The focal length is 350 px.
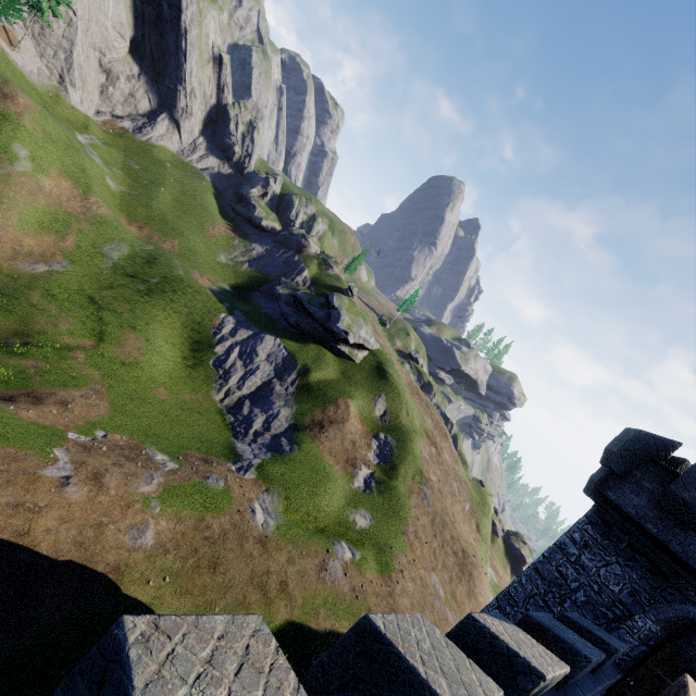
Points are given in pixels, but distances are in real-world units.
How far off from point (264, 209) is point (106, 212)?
31028 mm

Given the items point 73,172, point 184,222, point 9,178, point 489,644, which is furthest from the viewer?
point 184,222

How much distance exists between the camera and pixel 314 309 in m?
49.2

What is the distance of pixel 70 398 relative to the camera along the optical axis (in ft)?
80.6

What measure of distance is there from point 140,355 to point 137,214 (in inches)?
1111

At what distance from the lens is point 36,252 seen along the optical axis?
3516 cm

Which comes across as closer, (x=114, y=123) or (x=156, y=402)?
(x=156, y=402)

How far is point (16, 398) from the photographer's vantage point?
21953mm

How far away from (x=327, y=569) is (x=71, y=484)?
15546 mm

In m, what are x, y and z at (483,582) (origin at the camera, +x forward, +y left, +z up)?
(33.53, -13.05, -22.58)

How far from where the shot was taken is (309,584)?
20984 mm

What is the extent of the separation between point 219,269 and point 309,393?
27637 millimetres

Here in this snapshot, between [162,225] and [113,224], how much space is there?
883 centimetres

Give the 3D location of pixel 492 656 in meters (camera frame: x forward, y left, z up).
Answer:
(5.78, -2.39, -5.12)

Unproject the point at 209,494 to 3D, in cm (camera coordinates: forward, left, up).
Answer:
(2264, 902, -952)

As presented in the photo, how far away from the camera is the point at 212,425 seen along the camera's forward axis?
33594mm

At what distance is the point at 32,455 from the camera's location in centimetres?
1703

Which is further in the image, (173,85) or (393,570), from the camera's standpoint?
(173,85)

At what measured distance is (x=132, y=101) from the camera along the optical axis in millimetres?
62094

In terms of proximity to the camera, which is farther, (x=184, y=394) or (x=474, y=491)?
(x=474, y=491)

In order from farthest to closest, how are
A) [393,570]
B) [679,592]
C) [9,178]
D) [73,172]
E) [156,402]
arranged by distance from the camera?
[73,172], [9,178], [156,402], [393,570], [679,592]

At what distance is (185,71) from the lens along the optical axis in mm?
62688

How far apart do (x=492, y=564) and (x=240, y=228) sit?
2819 inches
